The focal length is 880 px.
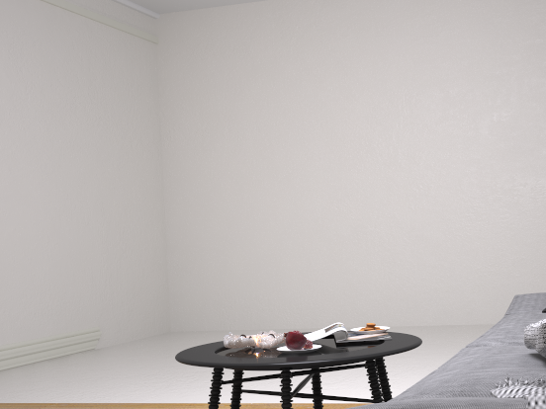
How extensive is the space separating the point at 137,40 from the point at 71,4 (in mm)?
1078

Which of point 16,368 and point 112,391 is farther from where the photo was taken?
point 16,368

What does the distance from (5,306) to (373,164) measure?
3429 mm

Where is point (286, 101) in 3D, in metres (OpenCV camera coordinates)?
(0.14, -1.00, 8.60)

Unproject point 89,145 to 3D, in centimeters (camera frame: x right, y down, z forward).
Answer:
(-158, -51, 798)

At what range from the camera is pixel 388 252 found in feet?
26.8

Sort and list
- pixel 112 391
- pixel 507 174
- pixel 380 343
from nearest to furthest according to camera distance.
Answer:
pixel 380 343
pixel 112 391
pixel 507 174

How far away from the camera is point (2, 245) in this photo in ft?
22.6

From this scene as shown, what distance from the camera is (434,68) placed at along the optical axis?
8.03 metres

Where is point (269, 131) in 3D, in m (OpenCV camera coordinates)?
(-0.03, -0.71, 8.67)

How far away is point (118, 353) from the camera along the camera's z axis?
7.47 meters

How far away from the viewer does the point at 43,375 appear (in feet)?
21.0

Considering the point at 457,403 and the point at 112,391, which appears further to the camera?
the point at 112,391

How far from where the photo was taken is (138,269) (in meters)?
8.58

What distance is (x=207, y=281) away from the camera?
890 cm

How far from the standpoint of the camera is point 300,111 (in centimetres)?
854

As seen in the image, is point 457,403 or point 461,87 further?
point 461,87

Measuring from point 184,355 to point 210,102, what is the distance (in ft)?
19.1

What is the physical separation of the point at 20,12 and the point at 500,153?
13.7 feet

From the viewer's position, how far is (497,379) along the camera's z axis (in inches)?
87.0

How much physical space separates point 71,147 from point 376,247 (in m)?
2.84

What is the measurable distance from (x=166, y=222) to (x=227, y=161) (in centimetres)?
90

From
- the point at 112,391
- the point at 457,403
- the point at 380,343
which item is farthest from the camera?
the point at 112,391
